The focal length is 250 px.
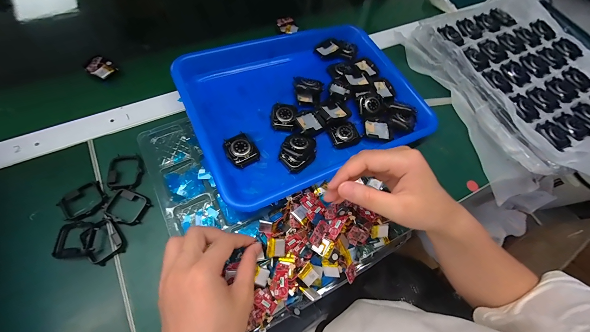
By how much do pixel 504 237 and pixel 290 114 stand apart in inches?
29.76

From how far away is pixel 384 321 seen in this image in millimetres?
289

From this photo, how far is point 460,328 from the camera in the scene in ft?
0.784

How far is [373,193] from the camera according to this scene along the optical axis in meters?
0.217

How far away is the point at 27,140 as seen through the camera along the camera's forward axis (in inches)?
12.71

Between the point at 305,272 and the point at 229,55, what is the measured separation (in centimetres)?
31.3

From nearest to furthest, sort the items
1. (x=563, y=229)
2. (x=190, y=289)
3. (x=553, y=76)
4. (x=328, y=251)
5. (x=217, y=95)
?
1. (x=190, y=289)
2. (x=328, y=251)
3. (x=217, y=95)
4. (x=553, y=76)
5. (x=563, y=229)

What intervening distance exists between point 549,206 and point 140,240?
1.431 meters

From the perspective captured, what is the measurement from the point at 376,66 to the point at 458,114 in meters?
0.152

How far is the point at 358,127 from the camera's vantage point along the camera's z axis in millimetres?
357

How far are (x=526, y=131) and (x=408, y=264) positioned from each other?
256 mm

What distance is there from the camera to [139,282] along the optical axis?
0.889ft

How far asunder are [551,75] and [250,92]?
1.549ft

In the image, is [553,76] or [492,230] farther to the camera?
[492,230]

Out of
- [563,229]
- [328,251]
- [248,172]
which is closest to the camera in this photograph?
[328,251]

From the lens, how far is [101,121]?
342 mm

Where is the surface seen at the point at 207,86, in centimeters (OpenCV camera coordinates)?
(-12.4, -11.4, 35.3)

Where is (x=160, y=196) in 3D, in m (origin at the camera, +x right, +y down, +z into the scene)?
(-0.161, 0.036, 0.296)

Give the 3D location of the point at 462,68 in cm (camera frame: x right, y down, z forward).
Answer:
(26.5, -15.5, 39.3)

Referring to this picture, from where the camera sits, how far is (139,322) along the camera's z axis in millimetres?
255

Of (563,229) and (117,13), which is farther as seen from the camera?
(117,13)

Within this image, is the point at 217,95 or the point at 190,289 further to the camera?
the point at 217,95

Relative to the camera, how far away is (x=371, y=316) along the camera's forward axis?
1.014 ft
